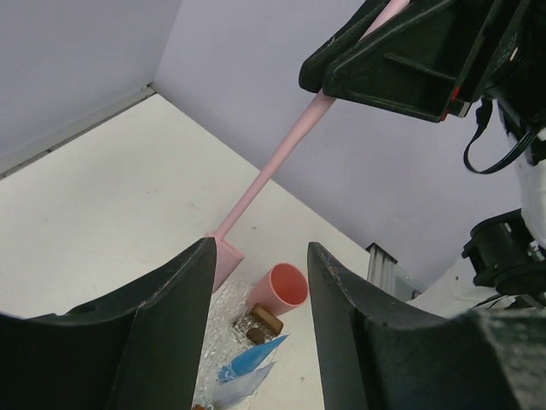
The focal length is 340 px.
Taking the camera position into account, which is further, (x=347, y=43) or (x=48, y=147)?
(x=48, y=147)

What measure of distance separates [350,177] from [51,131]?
25.98 inches

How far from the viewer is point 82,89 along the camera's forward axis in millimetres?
629

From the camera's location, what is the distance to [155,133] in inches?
29.71

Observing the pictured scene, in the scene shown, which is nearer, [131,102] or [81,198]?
[81,198]

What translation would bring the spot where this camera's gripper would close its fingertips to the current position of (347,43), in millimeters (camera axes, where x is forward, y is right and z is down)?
(20, 44, -101)

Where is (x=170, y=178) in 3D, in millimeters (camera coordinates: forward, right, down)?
(702, -211, -62)

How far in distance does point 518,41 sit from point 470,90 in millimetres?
65

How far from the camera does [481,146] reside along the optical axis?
0.72 m

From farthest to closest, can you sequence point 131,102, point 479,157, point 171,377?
point 131,102 > point 479,157 > point 171,377

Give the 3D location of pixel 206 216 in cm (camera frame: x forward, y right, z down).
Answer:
(69.4, -13.4, 1.6)

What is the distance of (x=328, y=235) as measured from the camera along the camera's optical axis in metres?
0.88

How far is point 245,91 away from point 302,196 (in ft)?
1.03

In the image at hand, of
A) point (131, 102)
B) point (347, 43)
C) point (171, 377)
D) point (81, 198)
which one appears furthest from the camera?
point (131, 102)

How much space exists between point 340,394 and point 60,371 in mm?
59

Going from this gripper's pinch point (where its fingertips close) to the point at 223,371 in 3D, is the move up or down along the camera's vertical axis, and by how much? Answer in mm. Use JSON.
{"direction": "down", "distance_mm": 233}

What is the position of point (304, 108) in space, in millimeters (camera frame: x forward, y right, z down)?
(791, 78, -237)

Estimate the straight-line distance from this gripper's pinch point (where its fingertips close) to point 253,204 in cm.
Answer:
64.4

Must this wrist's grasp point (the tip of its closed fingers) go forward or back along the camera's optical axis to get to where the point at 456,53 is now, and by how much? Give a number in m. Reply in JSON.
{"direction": "forward", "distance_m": 0.027}

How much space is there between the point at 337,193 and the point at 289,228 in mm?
180

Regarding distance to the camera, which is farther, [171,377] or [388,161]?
[388,161]

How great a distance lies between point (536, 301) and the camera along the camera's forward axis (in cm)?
45.0

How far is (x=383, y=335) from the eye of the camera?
0.158ft

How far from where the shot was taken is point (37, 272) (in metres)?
0.47

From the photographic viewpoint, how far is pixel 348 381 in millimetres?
69

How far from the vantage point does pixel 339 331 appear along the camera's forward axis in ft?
0.25

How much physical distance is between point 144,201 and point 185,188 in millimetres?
98
